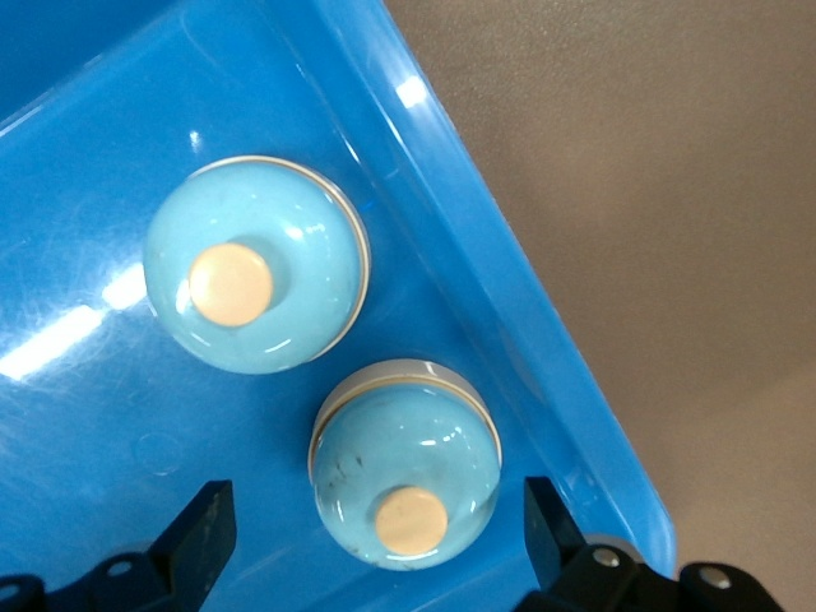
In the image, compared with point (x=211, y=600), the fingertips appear higher.
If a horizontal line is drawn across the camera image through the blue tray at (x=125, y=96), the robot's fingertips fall below it.
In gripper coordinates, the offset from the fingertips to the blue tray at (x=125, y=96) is 73 mm to the left, 123 mm up and 6 mm back.
